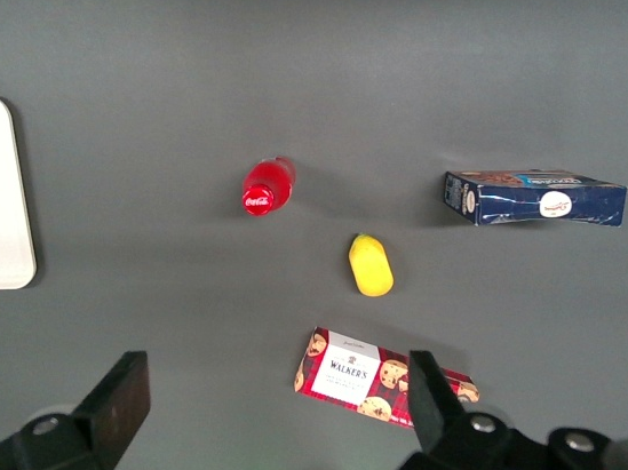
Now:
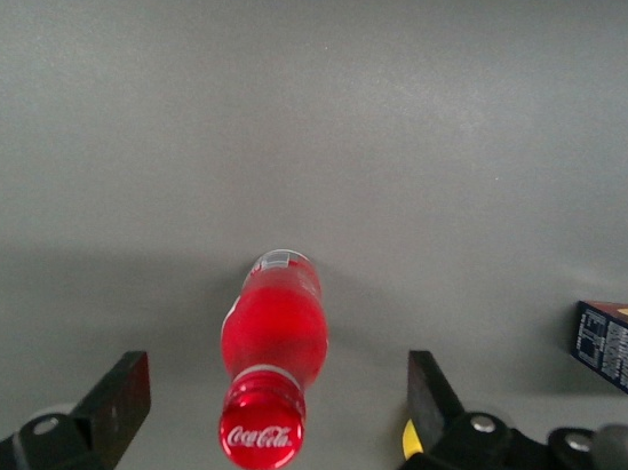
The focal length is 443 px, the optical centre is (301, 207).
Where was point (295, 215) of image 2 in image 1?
[279, 135]
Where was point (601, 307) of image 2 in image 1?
[455, 172]
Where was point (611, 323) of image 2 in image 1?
[456, 179]
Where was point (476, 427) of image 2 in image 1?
on the gripper
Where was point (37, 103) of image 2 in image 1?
[130, 84]
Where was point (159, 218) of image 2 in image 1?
[204, 143]
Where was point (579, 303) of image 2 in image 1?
[446, 173]
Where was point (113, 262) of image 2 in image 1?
[181, 169]
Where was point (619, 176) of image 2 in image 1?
[465, 97]
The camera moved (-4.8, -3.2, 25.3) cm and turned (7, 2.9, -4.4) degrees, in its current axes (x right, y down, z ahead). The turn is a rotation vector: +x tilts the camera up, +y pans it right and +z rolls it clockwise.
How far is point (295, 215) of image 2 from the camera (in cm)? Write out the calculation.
Same point in image 1: (279, 135)
Lens distortion: small
Without the rotation = (279, 135) rotated by (-7, -2.9, 4.4) degrees = (260, 187)
Disparity in x = 260 - 295 = -35 px
Pixels from centre = 260 - 301 = -41 px
Depth = (focal length * move right - pixels from centre * move ahead) / disparity = (443 * (-4.8) - (-41) * 25.3) / (-35) = (-2126.4 - (-1037.3)) / (-35) = -1089.1 / (-35) = 31.1 cm
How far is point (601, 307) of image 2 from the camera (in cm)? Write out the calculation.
Same point in image 1: (455, 172)
Lens distortion: small
Without the rotation = (455, 172) rotated by (-7, -2.9, 4.4) degrees = (430, 237)
Disparity in x = 430 - 601 = -171 px
Pixels from centre = 430 - 301 = 129 px
Depth = (focal length * move right - pixels from centre * move ahead) / disparity = (443 * (-4.8) - 129 * 25.3) / (-171) = (-2126.4 - 3263.7) / (-171) = -5390.1 / (-171) = 31.5 cm
